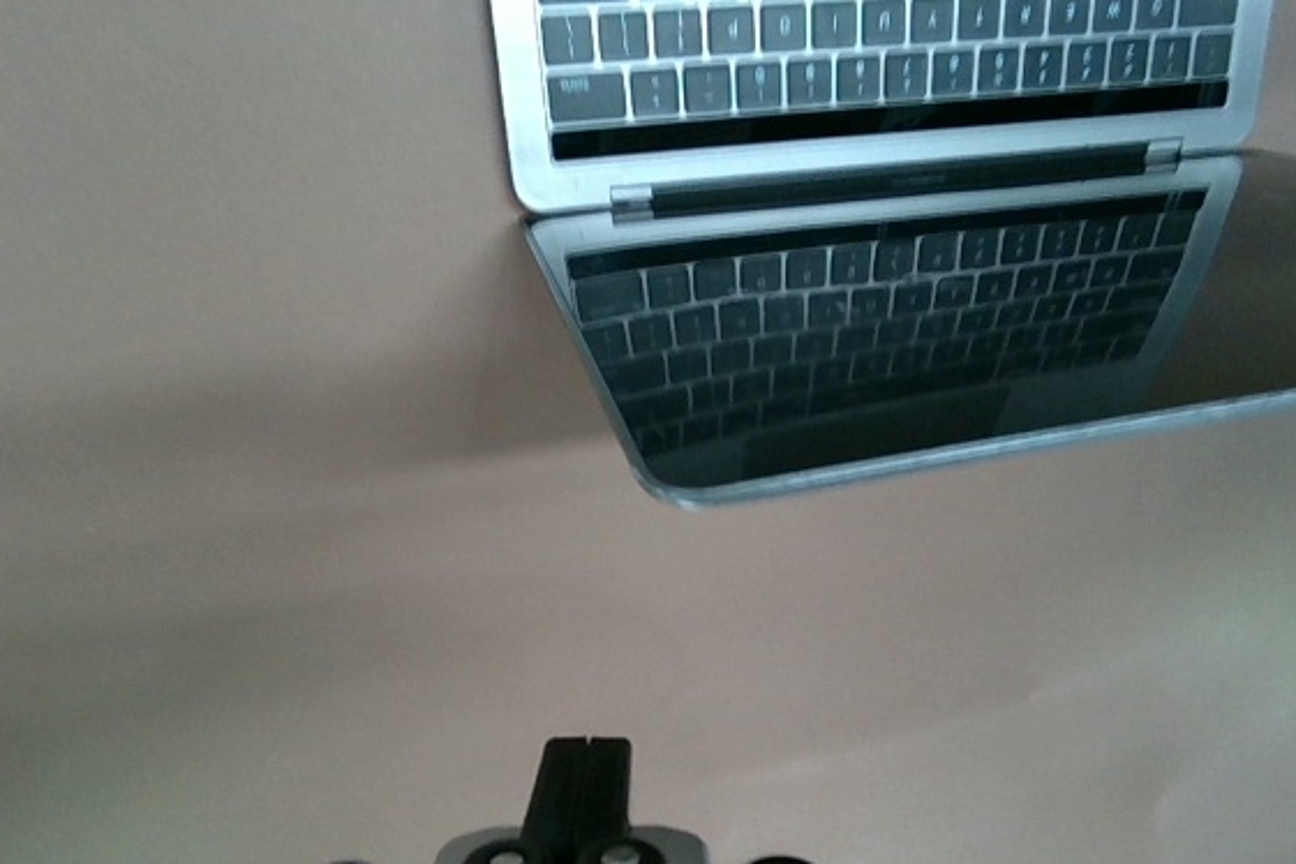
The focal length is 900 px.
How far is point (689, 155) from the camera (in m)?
0.32
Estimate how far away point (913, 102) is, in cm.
32.9
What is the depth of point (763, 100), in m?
0.32
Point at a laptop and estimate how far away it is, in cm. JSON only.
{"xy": [876, 174], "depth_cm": 33.5}
